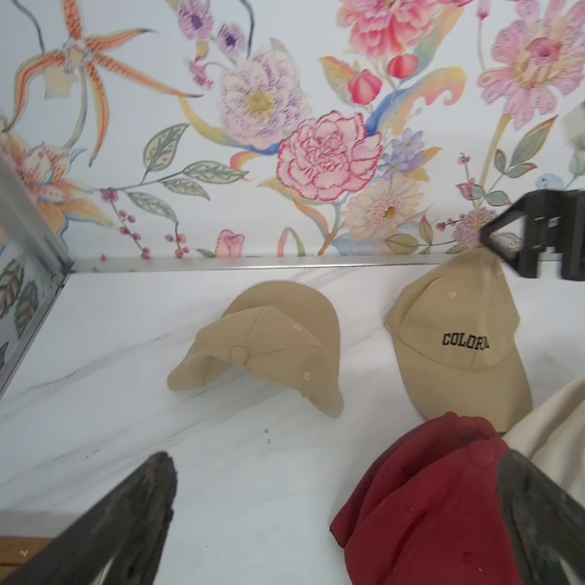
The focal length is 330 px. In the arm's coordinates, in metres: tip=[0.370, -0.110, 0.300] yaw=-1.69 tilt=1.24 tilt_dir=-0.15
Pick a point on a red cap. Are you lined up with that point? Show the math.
Red cap: at (427, 506)
Where the gripper would land if lowered straight down: (310, 575)
Gap right in the image ~ 0.083 m
Gap up in the image ~ 0.029 m
Image right, in the arm's axes = (cos(yaw), sin(yaw)) = (cos(-1.69), sin(-1.69)) = (-0.119, -0.993)
Image up, in the arm's axes = (-sin(yaw), cos(yaw)) = (0.993, -0.119)
Move = gap right * image right + gap up * image up = 0.083 * (-0.119, -0.993) + 0.029 * (0.993, -0.119) = (0.019, -0.086) m
Goal = tip + move = (0.370, -0.110) + (0.019, -0.086) = (0.389, -0.196) m
Length of the move = sqrt(0.019**2 + (-0.086)**2) = 0.088 m
Lined up (within 0.02 m)? 0.088 >= 0.02, so no
